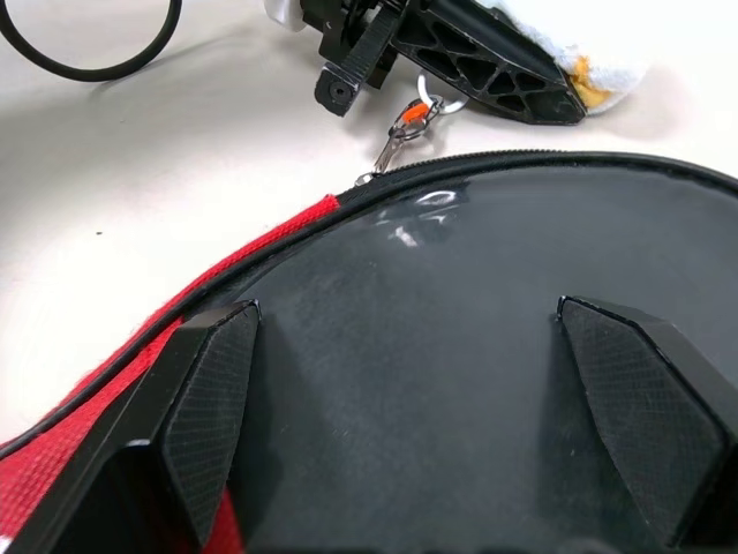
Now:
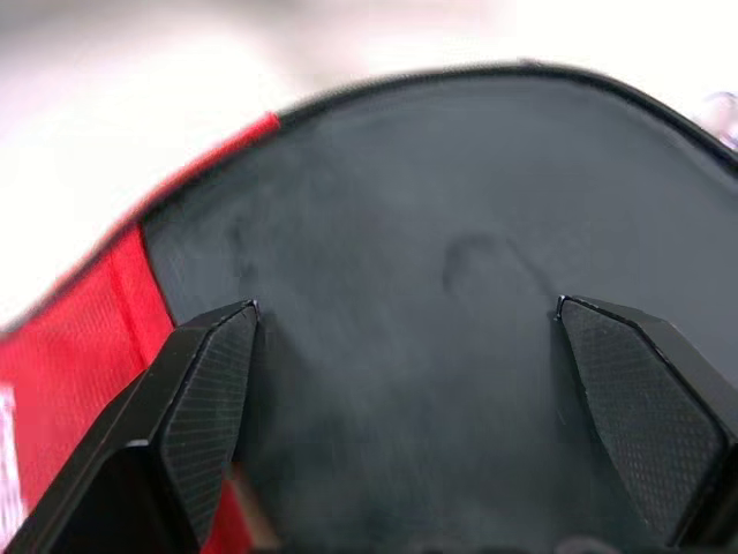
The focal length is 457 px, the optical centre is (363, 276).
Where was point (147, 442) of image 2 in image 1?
on the gripper
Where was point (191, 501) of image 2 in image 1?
on the gripper
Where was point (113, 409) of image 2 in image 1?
on the gripper
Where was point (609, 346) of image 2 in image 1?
on the gripper
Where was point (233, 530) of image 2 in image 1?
on the gripper
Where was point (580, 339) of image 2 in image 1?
on the gripper
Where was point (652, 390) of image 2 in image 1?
on the gripper
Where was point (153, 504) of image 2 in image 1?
on the gripper
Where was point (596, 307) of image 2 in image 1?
on the gripper
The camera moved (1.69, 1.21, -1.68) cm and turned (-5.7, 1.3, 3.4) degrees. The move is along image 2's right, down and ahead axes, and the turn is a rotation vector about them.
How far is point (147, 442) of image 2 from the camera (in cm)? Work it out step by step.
In image 1: it moves with the camera, so can't triangulate
Depth by eye ≈ 5.7 cm
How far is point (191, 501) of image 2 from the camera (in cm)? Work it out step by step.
In image 1: it moves with the camera, so can't triangulate
Depth by eye ≈ 6.4 cm
